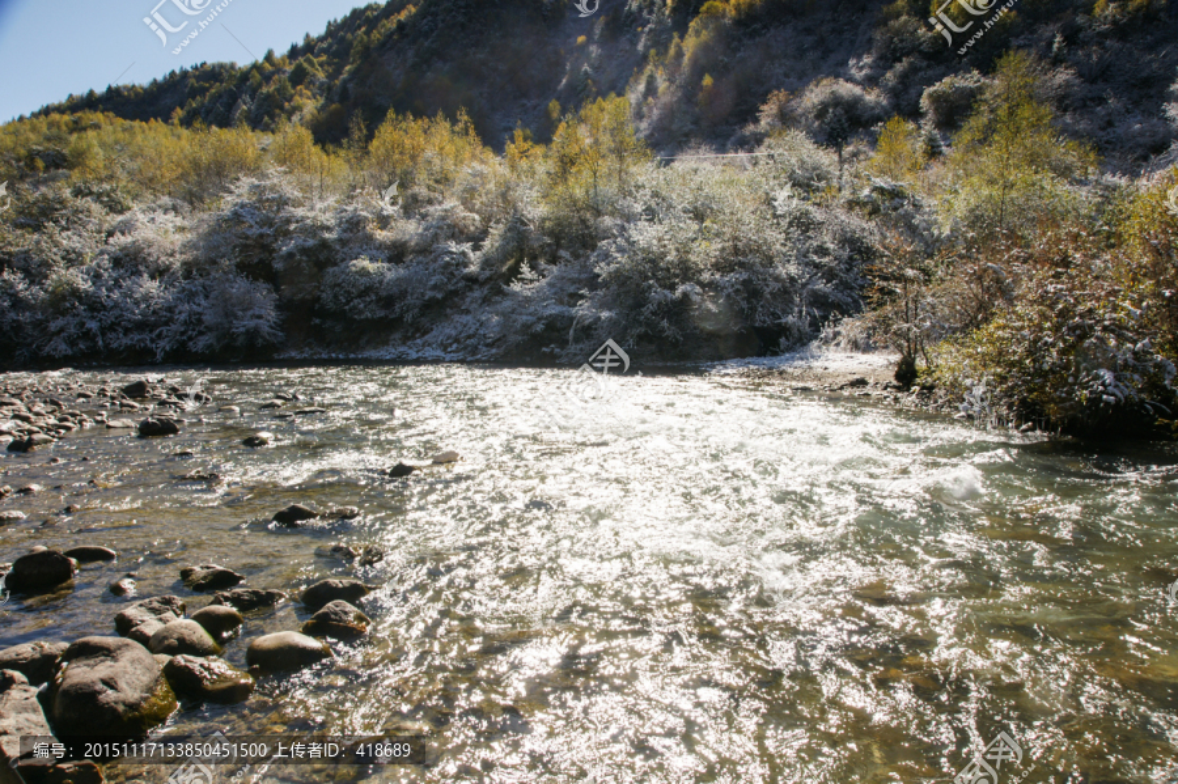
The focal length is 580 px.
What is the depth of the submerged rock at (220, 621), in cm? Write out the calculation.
Endpoints: (204, 607), (236, 635)
Actual size ≈ 33.4 cm
Apparent size = √((236 − 204)² + (635 − 607)²) = 43 px
Depth = focal length × actual size / apparent size = 580 × 33.4 / 43 = 450.5 cm
